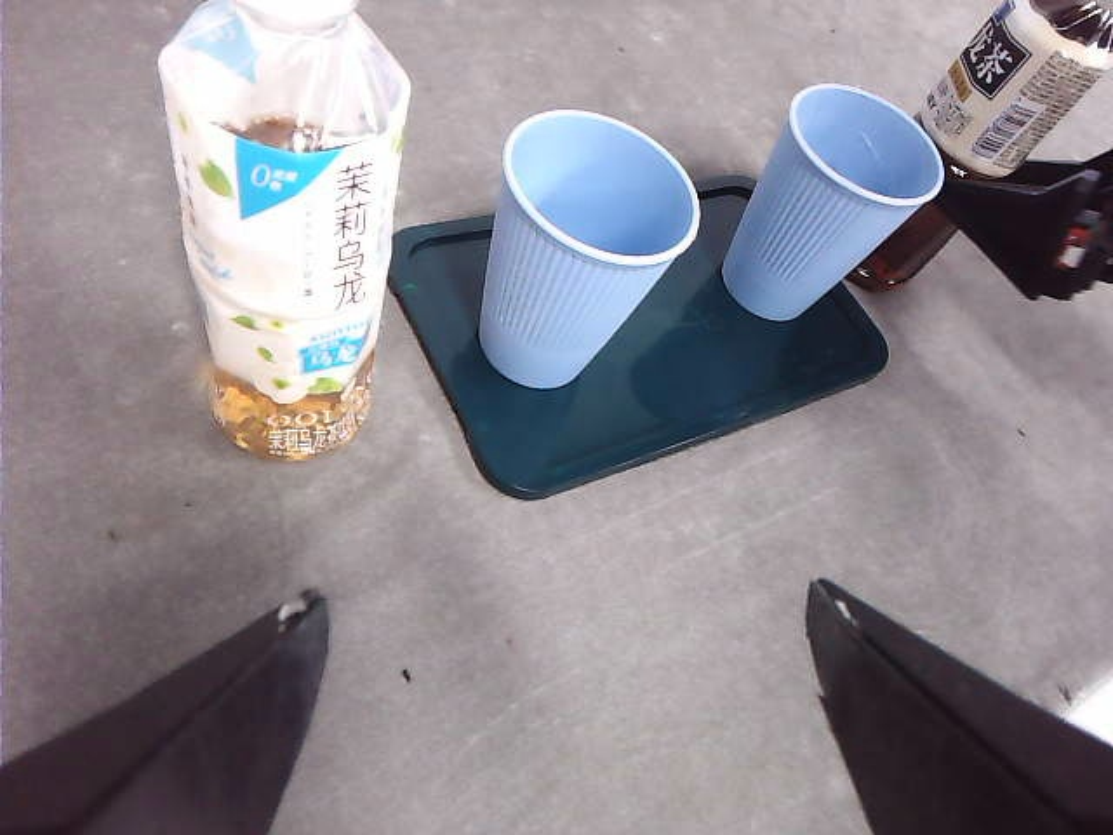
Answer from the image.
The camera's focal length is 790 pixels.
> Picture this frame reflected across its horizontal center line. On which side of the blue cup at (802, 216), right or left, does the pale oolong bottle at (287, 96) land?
Left.
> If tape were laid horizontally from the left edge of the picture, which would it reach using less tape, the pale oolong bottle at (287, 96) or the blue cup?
The pale oolong bottle.
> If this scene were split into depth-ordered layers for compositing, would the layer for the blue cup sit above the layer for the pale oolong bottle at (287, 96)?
No.
